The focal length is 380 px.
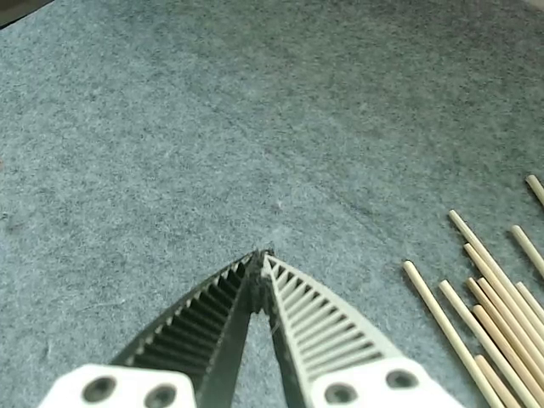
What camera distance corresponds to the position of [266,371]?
203 millimetres

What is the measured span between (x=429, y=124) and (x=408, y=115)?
1.7 cm

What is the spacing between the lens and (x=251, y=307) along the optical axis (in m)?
0.124

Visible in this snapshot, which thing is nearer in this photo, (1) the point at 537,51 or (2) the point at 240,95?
(2) the point at 240,95

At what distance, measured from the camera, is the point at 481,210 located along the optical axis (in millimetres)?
253

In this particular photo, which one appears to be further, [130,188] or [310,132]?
[310,132]

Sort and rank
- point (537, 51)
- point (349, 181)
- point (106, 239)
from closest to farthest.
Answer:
point (106, 239) → point (349, 181) → point (537, 51)

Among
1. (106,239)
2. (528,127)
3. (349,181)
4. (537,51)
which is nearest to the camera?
(106,239)

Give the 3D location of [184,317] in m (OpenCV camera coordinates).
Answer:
(-0.023, 0.029, 0.100)

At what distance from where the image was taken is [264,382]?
0.201m

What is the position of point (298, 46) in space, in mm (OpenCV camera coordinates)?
(23, -136, 332)

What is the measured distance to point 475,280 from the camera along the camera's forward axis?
0.751 feet

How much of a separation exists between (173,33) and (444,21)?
24.5cm

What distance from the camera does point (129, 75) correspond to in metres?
0.310

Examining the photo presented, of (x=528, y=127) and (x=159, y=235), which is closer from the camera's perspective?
(x=159, y=235)

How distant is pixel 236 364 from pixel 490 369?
162mm

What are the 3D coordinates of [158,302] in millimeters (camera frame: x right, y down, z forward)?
(-65, 56, 221)

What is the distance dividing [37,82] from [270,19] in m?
0.202

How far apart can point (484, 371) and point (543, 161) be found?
161 mm

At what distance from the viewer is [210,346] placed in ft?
0.302

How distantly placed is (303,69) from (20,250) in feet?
0.792

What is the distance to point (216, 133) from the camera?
28.3 cm

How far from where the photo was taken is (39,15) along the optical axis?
34.6 cm
